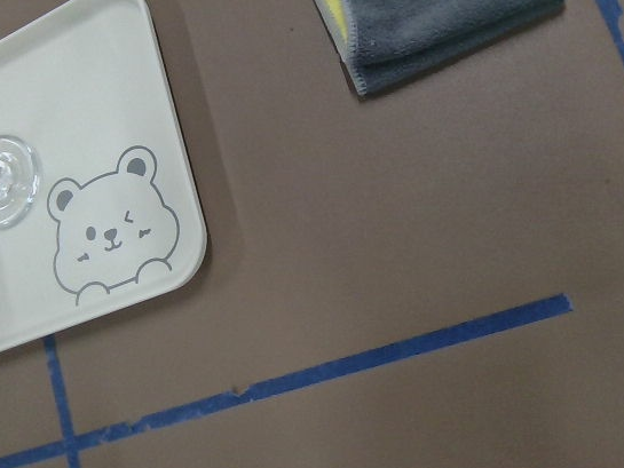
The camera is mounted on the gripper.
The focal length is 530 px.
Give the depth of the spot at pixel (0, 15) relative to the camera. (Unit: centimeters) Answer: The estimated depth of the spot at pixel (0, 15) from the camera is 41.2 cm.
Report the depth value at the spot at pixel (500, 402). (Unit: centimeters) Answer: The spot at pixel (500, 402) lies at roughly 27.8 cm from the camera.
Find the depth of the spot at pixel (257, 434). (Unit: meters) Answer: In this image, the depth of the spot at pixel (257, 434) is roughly 0.318 m.
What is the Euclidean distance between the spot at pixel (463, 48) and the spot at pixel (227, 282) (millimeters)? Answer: distance from the spot at pixel (463, 48) to the spot at pixel (227, 282) is roughly 196 mm
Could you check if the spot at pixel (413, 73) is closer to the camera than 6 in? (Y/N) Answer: N.
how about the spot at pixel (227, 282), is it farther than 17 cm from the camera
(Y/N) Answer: Y.
